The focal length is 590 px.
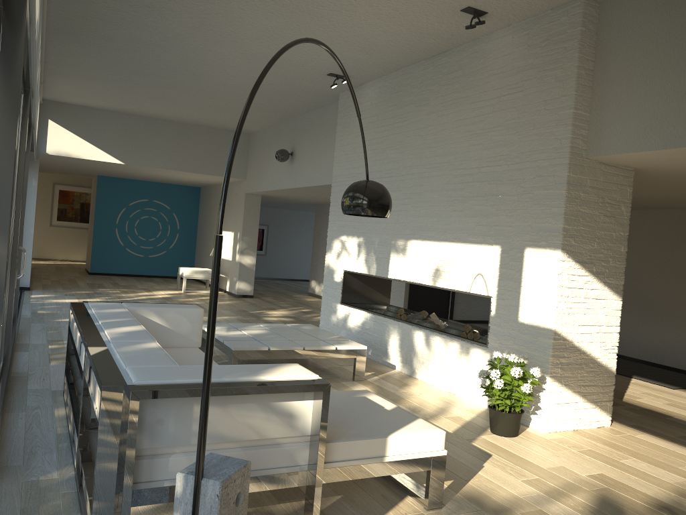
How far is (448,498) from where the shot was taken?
9.61ft

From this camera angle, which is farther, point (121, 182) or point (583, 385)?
point (121, 182)

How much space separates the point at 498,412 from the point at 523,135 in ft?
6.77

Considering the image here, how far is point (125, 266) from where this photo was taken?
1341 cm

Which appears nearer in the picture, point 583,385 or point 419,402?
point 583,385

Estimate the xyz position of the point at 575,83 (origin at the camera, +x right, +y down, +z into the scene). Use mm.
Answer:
(1616, -1154, 4125)

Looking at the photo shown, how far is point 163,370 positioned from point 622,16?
371 cm

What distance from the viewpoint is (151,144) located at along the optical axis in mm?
10233

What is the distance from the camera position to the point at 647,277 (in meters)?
7.49

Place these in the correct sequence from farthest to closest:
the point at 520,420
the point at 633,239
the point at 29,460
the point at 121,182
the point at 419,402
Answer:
the point at 121,182 > the point at 633,239 > the point at 419,402 > the point at 520,420 > the point at 29,460

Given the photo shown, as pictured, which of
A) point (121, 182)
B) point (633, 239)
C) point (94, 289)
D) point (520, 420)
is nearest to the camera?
point (520, 420)

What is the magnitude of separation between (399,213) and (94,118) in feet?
20.6

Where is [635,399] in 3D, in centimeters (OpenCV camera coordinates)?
(269, 138, 547)

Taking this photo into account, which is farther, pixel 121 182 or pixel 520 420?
pixel 121 182

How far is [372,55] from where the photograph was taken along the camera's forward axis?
5.82 meters

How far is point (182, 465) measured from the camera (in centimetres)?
224

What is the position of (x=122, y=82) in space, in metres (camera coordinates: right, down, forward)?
(-2.92, -2.20, 7.85)

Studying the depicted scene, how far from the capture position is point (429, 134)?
5645 millimetres

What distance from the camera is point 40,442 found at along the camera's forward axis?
10.5 feet

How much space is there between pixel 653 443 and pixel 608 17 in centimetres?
298

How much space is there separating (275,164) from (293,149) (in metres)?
0.73

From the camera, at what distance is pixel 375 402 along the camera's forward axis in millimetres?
3203

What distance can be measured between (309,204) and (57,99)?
18.0 ft
